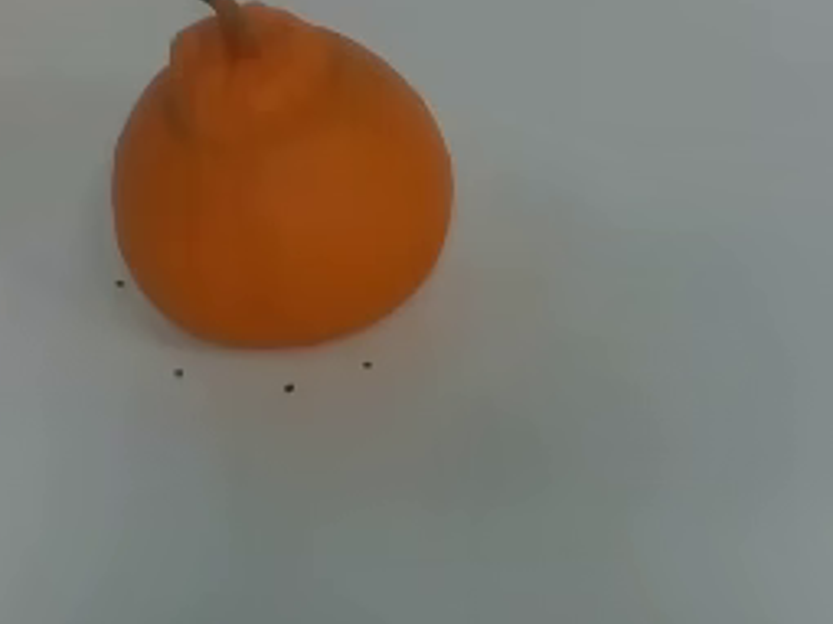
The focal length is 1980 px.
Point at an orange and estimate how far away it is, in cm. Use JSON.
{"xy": [282, 184], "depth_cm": 46.3}
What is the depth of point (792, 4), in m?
0.617
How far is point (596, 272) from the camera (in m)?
0.537
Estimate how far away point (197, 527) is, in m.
0.480
